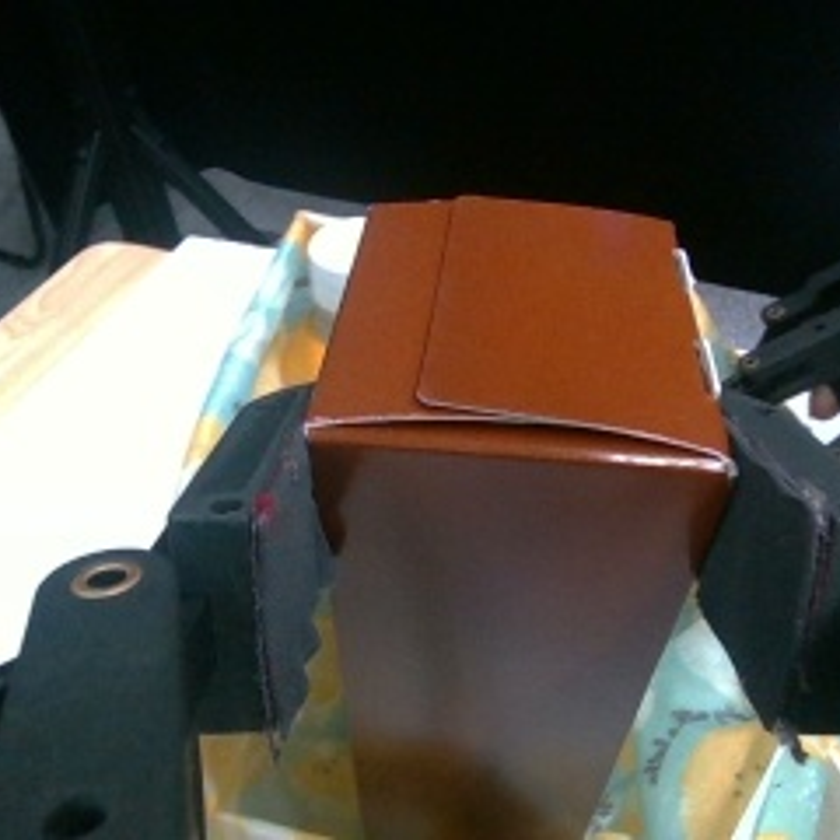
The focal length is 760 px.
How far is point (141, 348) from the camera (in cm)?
45.4
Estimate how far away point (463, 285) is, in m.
0.104
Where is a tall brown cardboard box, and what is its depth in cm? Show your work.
Position in the image: (523, 467)
Edges: (323, 516), (715, 516)
Apparent size = 715 - 323 = 392 px
Real size ≈ 4.7 cm
Depth = focal length · real size / apparent size = 760 · 4.7 / 392 = 9.1 cm
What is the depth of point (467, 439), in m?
0.086
